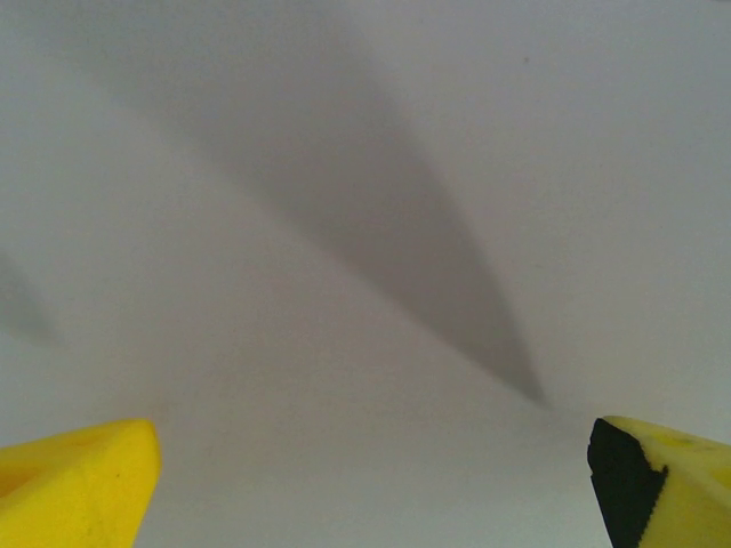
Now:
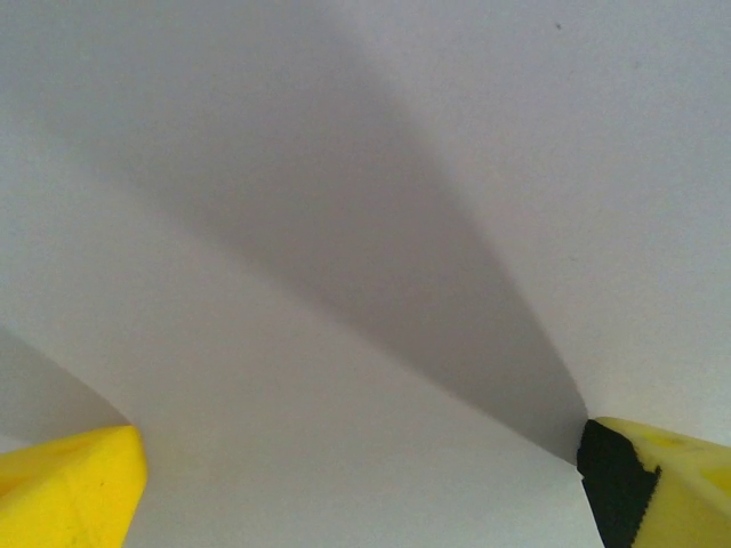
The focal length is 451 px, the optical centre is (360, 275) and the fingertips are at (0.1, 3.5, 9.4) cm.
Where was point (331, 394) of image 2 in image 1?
[321, 374]
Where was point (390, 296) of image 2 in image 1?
[377, 286]
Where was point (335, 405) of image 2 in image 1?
[324, 385]
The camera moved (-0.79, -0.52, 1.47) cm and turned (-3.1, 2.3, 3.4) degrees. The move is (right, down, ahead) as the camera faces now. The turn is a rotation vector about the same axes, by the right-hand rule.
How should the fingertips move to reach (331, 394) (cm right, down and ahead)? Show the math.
In image 1: (321, 374)
Lens distortion: small
With the camera's turn undone = (321, 374) rotated by (3.1, -2.3, -3.4) degrees = (308, 352)
Disparity in y = 352 - 394 = -42 px
Pixels from centre = 352 - 275 = 77 px
Depth = (focal length * move down - pixels from centre * move ahead) / disparity = (451 * (-0.52) - 77 * 1.47) / (-42) = (-234.52 - 113.19) / (-42) = -347.71 / (-42) = 8.3 cm
Right of the camera = (x - centre x) * depth / focal length = (331 - 360) * 8.3 / 451 = -0.5 cm
Down from the camera = (y - centre y) * depth / focal length = (394 - 275) * 8.3 / 451 = 2.2 cm
Offset = (right, down, depth) - fingertips = (-0.5, 2.2, 8.3) - (0.1, 3.5, 9.4) = (-0.6, -1.3, -1.1) cm
If I closed now, would that point be between the fingertips? maybe
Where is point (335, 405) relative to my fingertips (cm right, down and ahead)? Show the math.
In image 1: (324, 385)
Lens distortion: small
With the camera's turn undone = (324, 385) rotated by (3.1, -2.3, -3.4) degrees = (312, 362)
Disparity in y = 362 - 405 = -43 px
Pixels from centre = 362 - 275 = 87 px
Depth = (focal length * move down - pixels from centre * move ahead) / disparity = (451 * (-0.52) - 87 * 1.47) / (-43) = (-234.52 - 127.89) / (-43) = -362.41 / (-43) = 8.4 cm
Right of the camera = (x - centre x) * depth / focal length = (335 - 360) * 8.4 / 451 = -0.5 cm
Down from the camera = (y - centre y) * depth / focal length = (405 - 275) * 8.4 / 451 = 2.4 cm
Offset = (right, down, depth) - fingertips = (-0.5, 2.4, 8.4) - (0.1, 3.5, 9.4) = (-0.6, -1.1, -1.0) cm
If I closed now, would that point be between the fingertips? maybe
